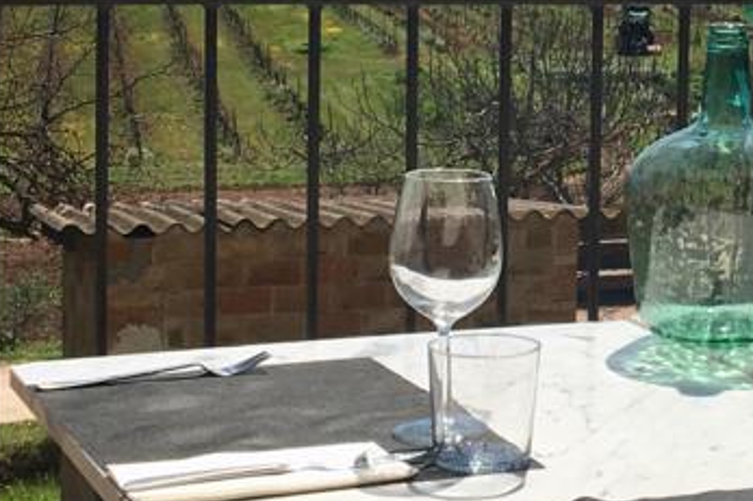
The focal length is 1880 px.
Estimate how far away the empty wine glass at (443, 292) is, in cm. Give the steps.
Edges: (434, 168), (434, 453)
Physical size ≈ 25.3 cm
Apparent size = 453 − 168 = 285 px
Depth = focal length × physical size / apparent size = 1880 × 25.3 / 285 = 166.9 cm
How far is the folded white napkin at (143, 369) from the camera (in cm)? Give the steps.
Edges: (17, 379), (269, 358)
Physical size ≈ 24.8 cm
Apparent size = √((269 − 17)² + (379 − 358)²) = 253 px
Depth = focal length × physical size / apparent size = 1880 × 24.8 / 253 = 184.3 cm
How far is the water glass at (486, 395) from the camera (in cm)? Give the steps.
Edges: (486, 331), (486, 475)
Physical size ≈ 12.4 cm
Apparent size = 475 − 331 = 144 px
Depth = focal length × physical size / apparent size = 1880 × 12.4 / 144 = 161.9 cm
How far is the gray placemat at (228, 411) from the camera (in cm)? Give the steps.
Edges: (43, 423), (427, 399)
Physical size ≈ 34.8 cm
Apparent size = √((427 − 43)² + (423 − 399)²) = 385 px
Depth = focal length × physical size / apparent size = 1880 × 34.8 / 385 = 169.9 cm
